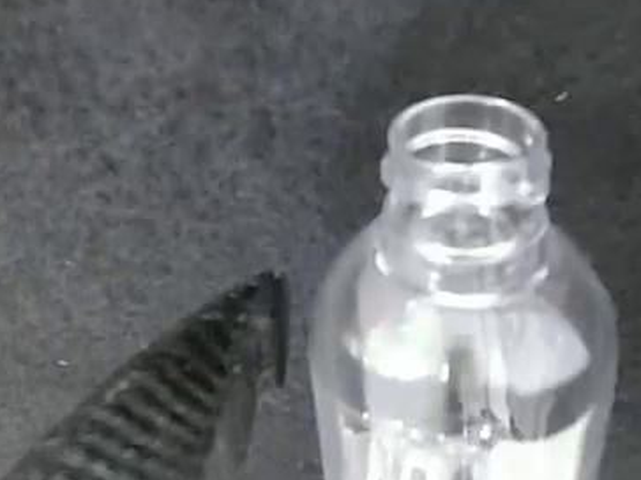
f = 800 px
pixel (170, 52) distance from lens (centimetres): 11.6
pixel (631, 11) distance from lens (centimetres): 10.1
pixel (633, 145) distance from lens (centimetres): 11.2
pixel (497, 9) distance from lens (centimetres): 10.4
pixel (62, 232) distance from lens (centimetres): 14.0
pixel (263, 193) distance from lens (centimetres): 12.8
